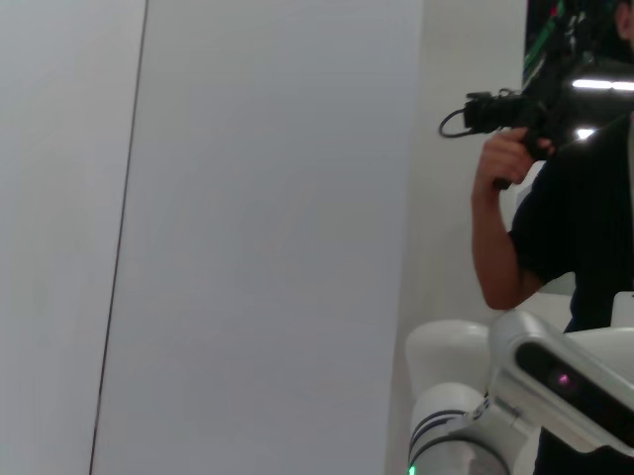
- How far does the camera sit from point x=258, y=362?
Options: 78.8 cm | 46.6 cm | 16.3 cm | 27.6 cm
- 78.8 cm
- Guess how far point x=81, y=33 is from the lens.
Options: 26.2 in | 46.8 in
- 26.2 in
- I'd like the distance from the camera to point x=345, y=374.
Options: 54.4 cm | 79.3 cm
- 79.3 cm
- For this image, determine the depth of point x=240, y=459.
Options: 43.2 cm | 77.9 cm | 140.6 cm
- 77.9 cm
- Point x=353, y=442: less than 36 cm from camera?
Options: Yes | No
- No
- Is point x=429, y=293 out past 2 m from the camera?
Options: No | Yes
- No
